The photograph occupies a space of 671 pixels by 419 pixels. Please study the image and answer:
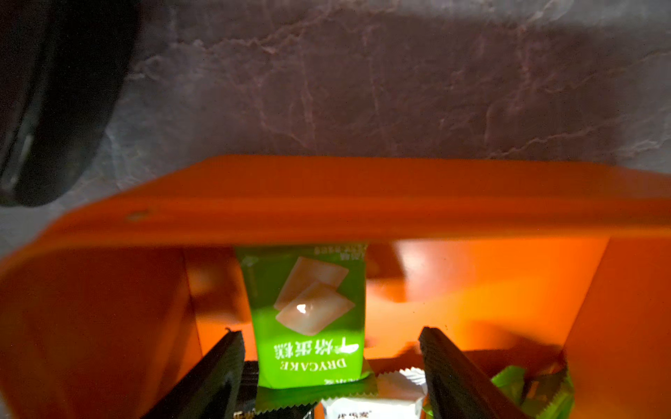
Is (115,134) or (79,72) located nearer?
(79,72)

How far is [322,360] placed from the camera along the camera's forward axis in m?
0.096

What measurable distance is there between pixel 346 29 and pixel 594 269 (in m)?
0.148

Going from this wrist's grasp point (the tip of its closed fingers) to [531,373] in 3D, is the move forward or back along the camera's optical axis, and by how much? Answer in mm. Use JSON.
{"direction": "forward", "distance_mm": 34}

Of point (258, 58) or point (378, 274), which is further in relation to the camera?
point (378, 274)

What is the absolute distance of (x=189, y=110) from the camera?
0.265 ft

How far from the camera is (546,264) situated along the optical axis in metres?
0.109

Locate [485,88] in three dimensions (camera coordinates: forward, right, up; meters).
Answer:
(0.085, 0.055, 0.040)

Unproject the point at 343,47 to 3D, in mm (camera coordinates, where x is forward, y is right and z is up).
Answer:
(78, 3, 50)

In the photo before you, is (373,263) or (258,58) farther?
(373,263)

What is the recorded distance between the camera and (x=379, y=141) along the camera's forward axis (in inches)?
3.49

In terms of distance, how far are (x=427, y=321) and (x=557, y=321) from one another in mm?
68

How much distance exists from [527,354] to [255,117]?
6.80 inches

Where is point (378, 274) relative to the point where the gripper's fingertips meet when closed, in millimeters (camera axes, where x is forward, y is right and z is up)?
(9, 20, 23)

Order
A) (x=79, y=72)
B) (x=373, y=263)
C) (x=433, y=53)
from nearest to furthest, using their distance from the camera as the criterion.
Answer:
(x=79, y=72), (x=433, y=53), (x=373, y=263)

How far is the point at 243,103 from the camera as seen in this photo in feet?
0.267

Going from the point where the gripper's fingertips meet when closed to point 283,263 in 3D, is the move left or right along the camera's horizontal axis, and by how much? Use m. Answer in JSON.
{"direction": "left", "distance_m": 0.017}

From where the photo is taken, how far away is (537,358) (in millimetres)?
127

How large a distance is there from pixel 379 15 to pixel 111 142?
99 mm

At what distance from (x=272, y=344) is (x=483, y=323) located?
0.333ft

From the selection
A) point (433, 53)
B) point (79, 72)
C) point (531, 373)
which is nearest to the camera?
point (79, 72)

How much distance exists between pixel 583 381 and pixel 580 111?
119 millimetres

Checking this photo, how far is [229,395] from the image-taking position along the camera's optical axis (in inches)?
3.29

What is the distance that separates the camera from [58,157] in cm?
6.6

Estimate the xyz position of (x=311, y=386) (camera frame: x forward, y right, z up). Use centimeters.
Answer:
(10.1, -0.9, -7.2)

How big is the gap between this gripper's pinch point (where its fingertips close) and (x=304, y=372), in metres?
0.018

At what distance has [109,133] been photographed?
3.19 inches
